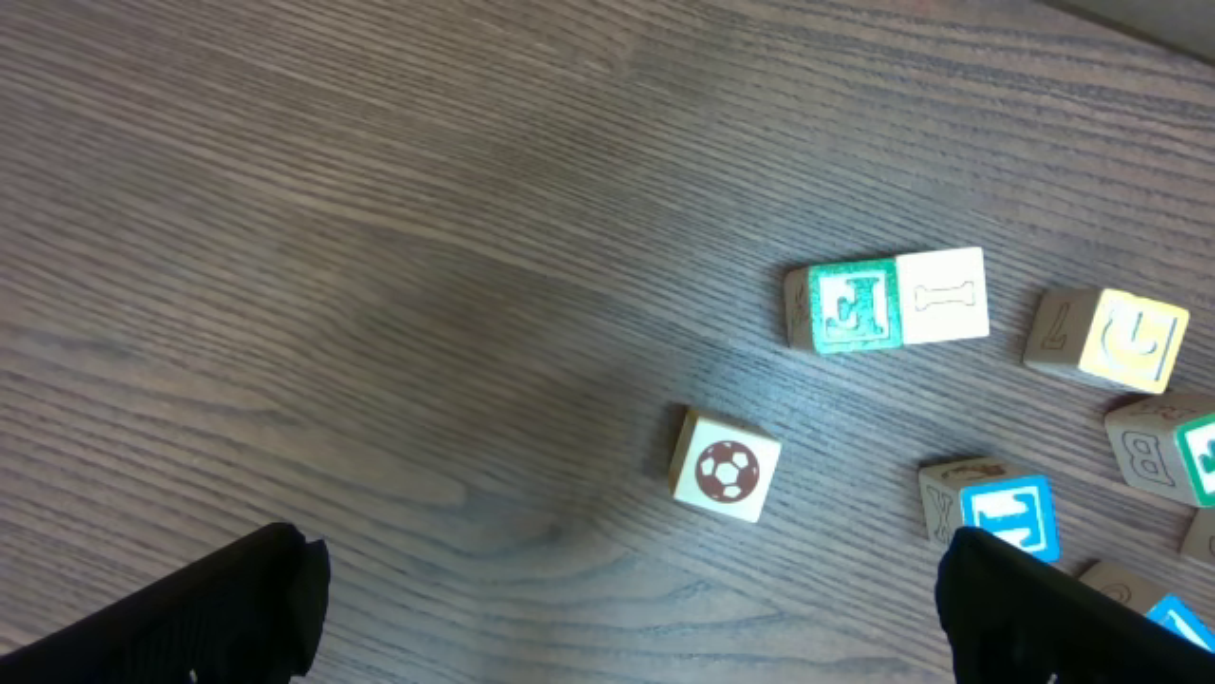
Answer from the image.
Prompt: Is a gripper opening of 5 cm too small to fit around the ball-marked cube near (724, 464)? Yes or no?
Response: no

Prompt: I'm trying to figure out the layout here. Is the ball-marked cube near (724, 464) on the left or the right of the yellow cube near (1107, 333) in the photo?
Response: left

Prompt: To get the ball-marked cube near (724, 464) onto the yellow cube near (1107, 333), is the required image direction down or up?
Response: up

